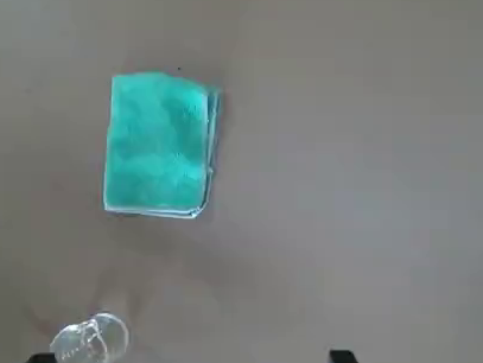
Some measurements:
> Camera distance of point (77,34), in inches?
I'd estimate 20.3 in.
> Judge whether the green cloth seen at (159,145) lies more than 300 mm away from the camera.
Yes.
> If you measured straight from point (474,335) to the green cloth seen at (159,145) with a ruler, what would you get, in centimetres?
They're about 37.7 cm apart.
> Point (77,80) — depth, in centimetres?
Roughly 51.2 cm from the viewpoint.
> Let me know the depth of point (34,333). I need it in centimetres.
The depth is 50.2 cm.
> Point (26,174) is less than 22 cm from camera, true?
No.
